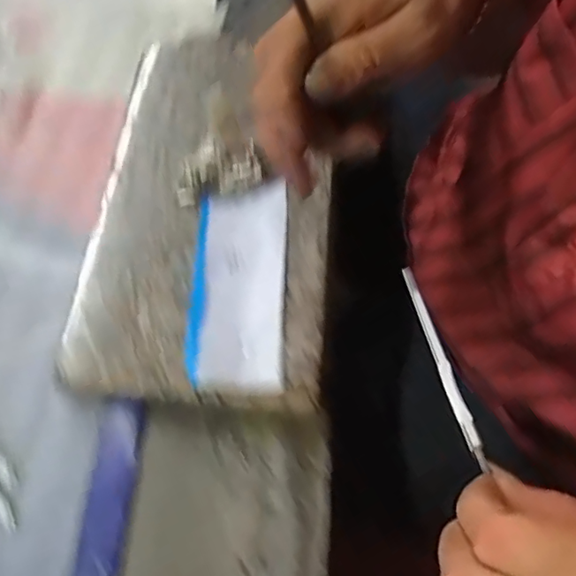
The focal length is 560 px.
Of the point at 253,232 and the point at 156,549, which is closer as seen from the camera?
the point at 156,549

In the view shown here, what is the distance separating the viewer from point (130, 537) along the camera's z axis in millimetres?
278

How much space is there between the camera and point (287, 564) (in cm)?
28.0

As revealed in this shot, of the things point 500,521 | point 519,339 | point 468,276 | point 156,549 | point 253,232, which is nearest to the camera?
point 500,521

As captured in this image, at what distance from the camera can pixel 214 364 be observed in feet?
0.927

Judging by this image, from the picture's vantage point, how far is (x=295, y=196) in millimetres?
319

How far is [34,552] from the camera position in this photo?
0.872 ft

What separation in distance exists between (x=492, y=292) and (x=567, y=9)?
0.547 feet

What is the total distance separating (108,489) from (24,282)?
0.132m

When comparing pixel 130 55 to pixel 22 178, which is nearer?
pixel 22 178

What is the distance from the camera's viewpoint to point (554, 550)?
19.0 cm

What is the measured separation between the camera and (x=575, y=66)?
0.924 feet

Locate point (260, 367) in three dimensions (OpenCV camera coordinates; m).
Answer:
(-0.014, 0.040, 0.284)

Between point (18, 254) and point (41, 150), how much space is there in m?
0.073

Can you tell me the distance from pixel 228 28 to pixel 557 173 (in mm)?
255

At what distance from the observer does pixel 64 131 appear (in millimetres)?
364

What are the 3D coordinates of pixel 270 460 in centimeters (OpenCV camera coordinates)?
(-0.9, 9.2, 29.8)

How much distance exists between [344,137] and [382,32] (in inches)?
2.04

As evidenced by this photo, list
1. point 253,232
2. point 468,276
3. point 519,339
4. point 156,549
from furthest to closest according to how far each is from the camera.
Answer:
point 468,276, point 519,339, point 253,232, point 156,549

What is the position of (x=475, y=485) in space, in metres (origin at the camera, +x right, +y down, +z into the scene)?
(0.076, 0.080, 0.226)

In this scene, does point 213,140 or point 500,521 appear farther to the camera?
point 213,140

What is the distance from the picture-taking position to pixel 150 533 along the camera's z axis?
0.281 meters
